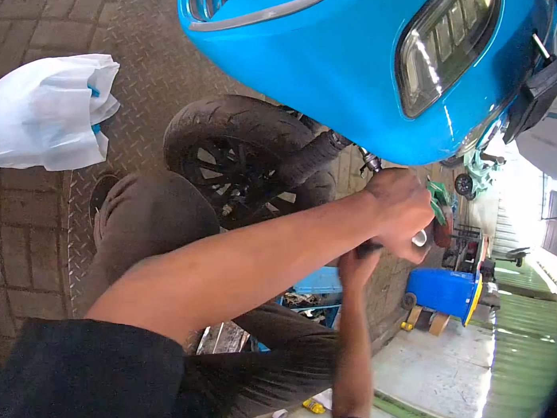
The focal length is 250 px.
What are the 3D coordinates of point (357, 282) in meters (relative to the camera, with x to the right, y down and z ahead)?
(0.154, 0.139, 0.436)

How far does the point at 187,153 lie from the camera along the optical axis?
0.520 m

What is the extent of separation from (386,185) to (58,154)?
0.619 m

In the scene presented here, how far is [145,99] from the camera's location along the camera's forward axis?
564 mm

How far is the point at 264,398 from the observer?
41.0 cm

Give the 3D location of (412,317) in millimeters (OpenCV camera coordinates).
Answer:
(1357, 1054, 1960)

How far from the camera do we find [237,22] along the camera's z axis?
177 millimetres

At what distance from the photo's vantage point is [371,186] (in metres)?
0.295

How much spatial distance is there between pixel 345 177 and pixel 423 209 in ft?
0.978

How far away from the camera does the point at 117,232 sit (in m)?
0.202

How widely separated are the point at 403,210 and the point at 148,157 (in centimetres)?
63.2

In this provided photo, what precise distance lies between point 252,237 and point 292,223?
4.2 cm

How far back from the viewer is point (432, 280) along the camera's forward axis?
1.967 m

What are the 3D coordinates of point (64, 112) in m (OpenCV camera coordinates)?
(-0.404, -0.186, 0.308)

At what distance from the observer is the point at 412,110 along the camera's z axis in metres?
0.165

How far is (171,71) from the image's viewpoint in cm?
59.3

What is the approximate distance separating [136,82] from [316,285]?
928 millimetres
